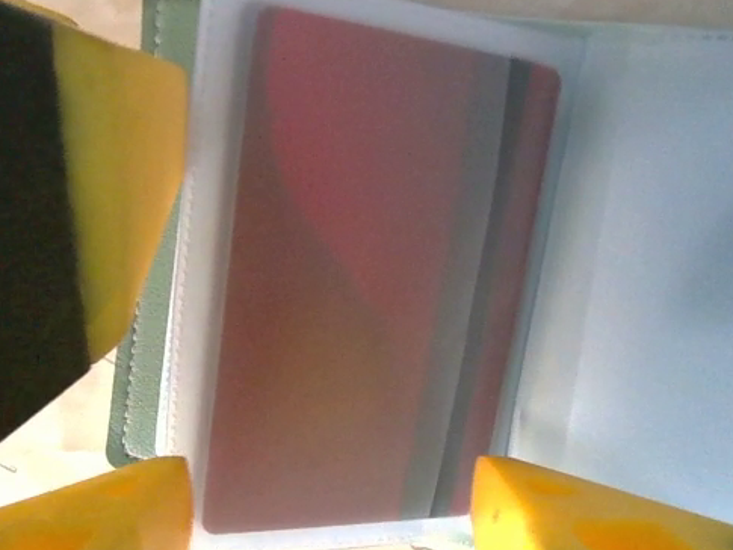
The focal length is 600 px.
**Question:** What depth does the camera see the surface at (x=209, y=207) at?
1: 0.039 m 2: 0.083 m
**Answer:** 2

**Question:** How far back from the lens is the surface at (x=446, y=472)?
1: 0.056 m 2: 0.405 m 3: 0.210 m 4: 0.109 m
**Answer:** 4

**Question:** Estimate depth: the card at (x=360, y=271).
1: 0.148 m 2: 0.380 m 3: 0.237 m 4: 0.093 m
**Answer:** 4

**Question:** Need the farther of the surface at (x=656, y=411) and the surface at (x=247, y=85) from the camera.
1: the surface at (x=247, y=85) 2: the surface at (x=656, y=411)
**Answer:** 2

